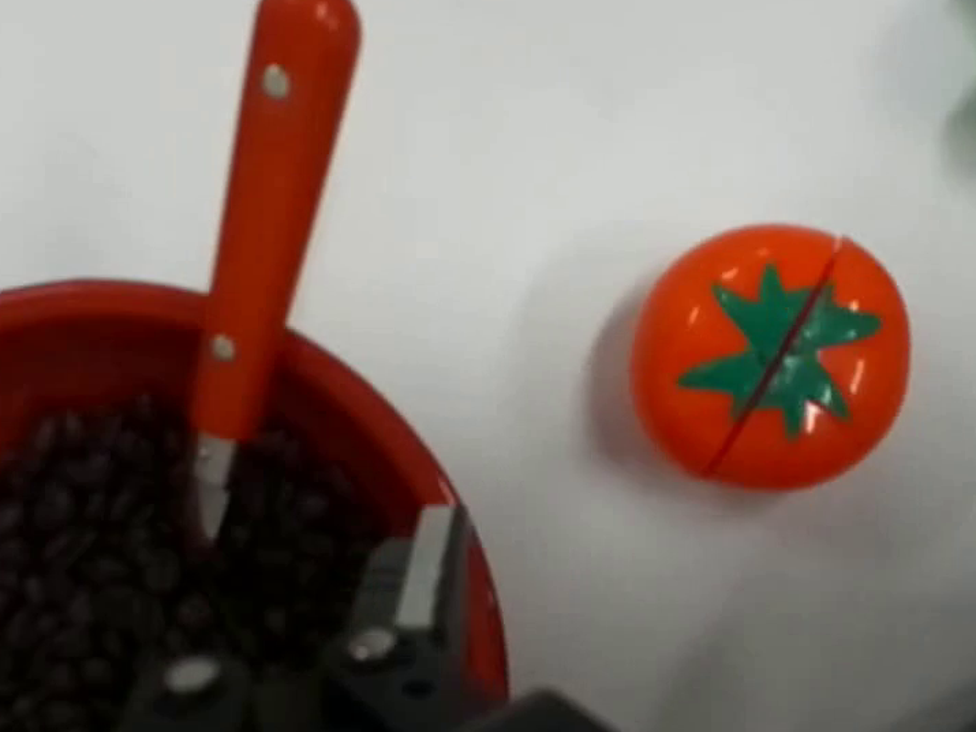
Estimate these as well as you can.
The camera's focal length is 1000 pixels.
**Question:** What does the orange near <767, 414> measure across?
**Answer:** 57 mm.

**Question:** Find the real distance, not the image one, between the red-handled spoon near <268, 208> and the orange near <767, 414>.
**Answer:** 101 mm.

